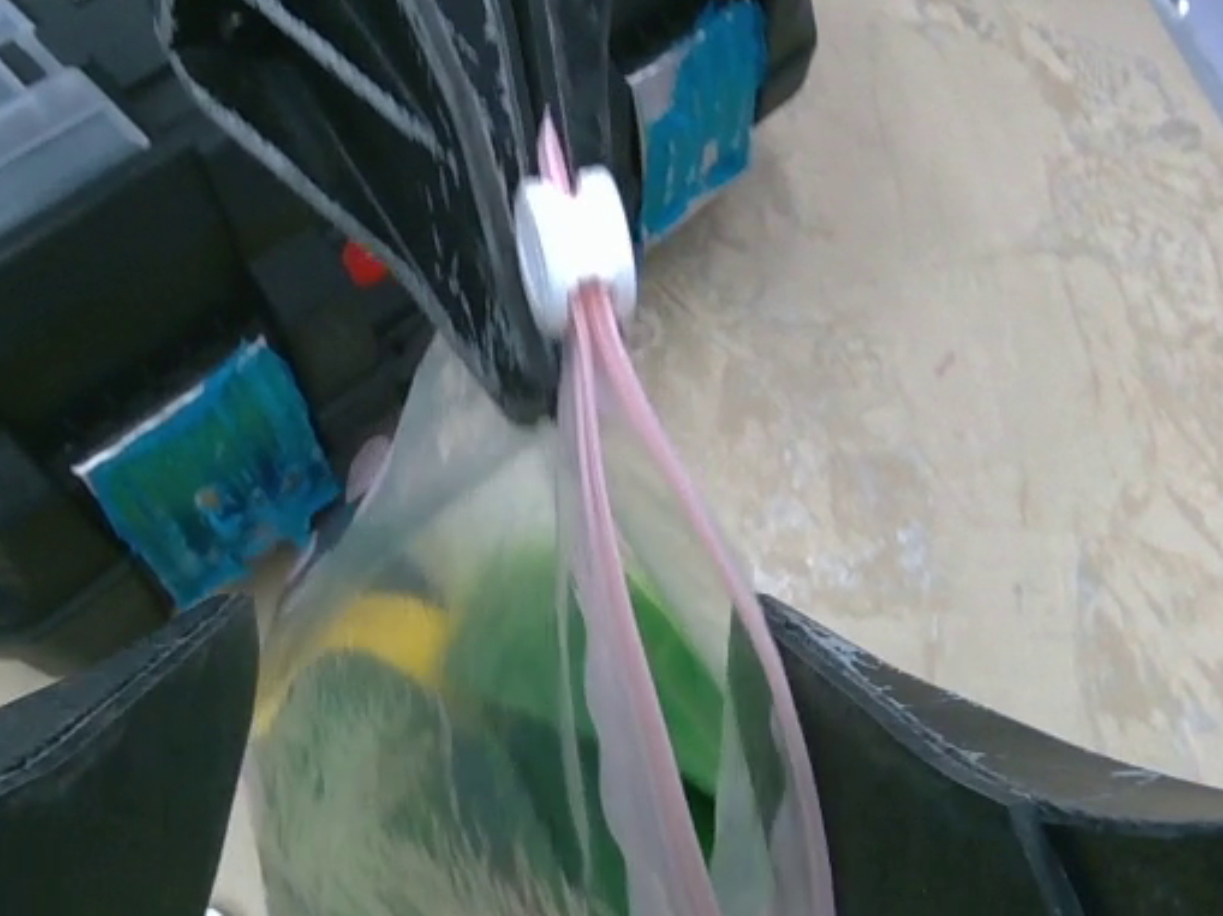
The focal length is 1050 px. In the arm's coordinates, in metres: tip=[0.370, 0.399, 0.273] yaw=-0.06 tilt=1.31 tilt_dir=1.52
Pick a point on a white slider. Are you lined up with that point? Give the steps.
White slider: pixel (575, 248)
Where the gripper would land if it went straight down: (498, 860)
Offset right in the picture ≈ 0.010 m
Offset up in the picture ≈ 0.027 m
Picture right, in the arm's axes = (cos(yaw), sin(yaw)) = (cos(-0.06), sin(-0.06)) = (0.998, -0.060)
Picture up, in the arm's axes = (-sin(yaw), cos(yaw)) = (0.060, 0.998)
Move = offset right × picture right + offset up × picture up = 0.010 × (0.998, -0.060) + 0.027 × (0.060, 0.998) = (0.012, 0.026) m
New position = tip + move = (0.370, 0.399) + (0.012, 0.026) = (0.382, 0.425) m
Length of the move = √(0.012² + 0.026²) = 0.029 m
Lined up (within 0.02 m)? 0.029 ≥ 0.02, so no
